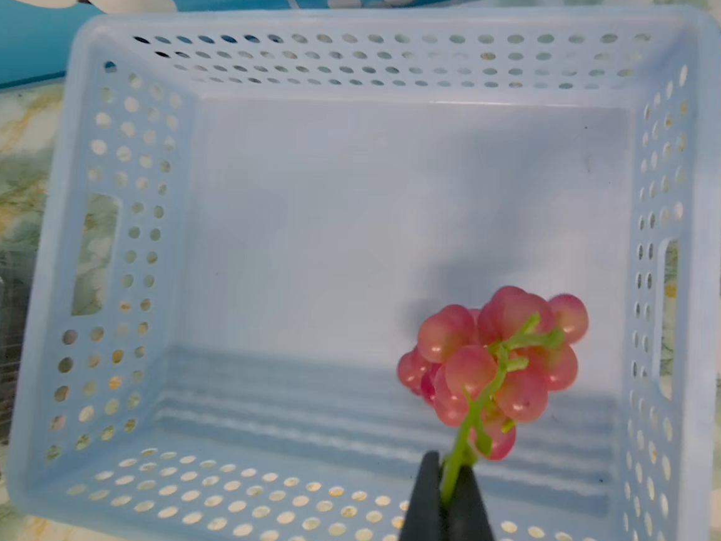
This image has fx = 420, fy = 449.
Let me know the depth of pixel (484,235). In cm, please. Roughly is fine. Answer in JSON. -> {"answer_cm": 25}
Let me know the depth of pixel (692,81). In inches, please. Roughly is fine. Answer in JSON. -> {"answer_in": 6}
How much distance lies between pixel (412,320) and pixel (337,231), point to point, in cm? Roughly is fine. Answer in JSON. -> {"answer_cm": 8}
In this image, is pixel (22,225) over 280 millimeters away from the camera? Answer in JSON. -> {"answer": true}
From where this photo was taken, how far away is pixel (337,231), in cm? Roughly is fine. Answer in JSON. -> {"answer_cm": 29}
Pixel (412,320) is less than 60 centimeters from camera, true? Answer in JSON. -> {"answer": true}
